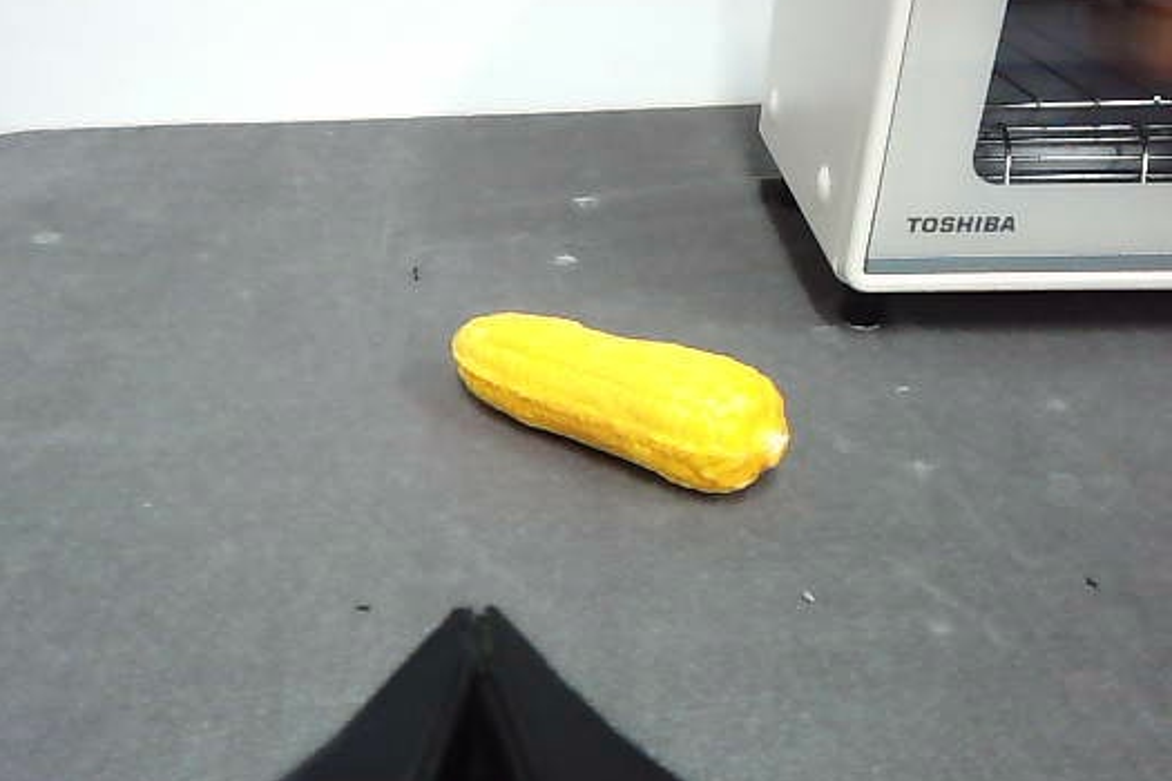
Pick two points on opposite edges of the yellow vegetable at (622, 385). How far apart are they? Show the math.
Real span ≈ 4.0 cm
Endpoints: (601, 449), (637, 341)
Span in pixels = √((637 − 601)² + (449 − 341)²) = 114 px
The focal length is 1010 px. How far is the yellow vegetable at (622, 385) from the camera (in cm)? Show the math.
Distance from the camera = focal length × real span ÷ span in pixels = 1010 × 4.0 ÷ 114 = 35.4 cm
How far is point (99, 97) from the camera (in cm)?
74.8
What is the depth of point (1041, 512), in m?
0.33
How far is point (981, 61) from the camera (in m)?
0.36
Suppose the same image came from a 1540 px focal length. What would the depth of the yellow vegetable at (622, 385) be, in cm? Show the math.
Distance from the camera = focal length × real span ÷ span in pixels = 1540 × 4.0 ÷ 114 = 54.0 cm
